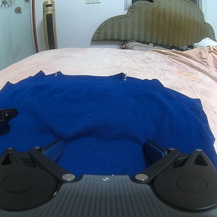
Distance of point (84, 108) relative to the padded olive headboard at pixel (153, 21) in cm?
158.5 centimeters
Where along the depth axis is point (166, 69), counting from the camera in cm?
38.9 centimeters
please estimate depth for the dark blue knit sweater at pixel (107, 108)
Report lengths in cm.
16.5 centimeters
